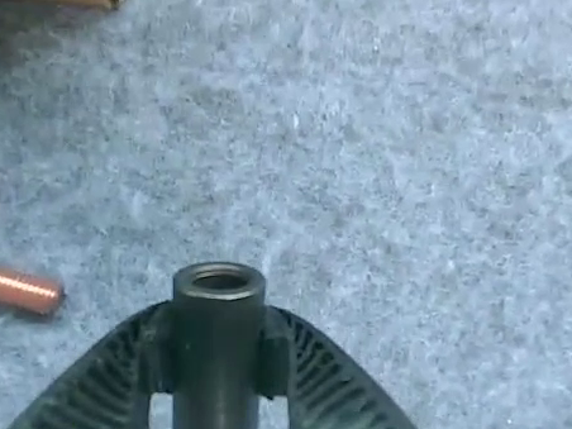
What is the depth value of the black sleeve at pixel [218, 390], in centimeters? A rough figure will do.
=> About 12 centimeters.
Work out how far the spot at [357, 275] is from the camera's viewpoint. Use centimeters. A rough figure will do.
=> About 17 centimeters.
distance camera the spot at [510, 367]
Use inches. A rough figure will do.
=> About 6 inches.
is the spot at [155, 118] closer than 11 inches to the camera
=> Yes.
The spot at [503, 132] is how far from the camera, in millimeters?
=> About 175 millimeters.
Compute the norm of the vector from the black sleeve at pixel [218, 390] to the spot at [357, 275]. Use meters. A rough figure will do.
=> About 0.06 meters.
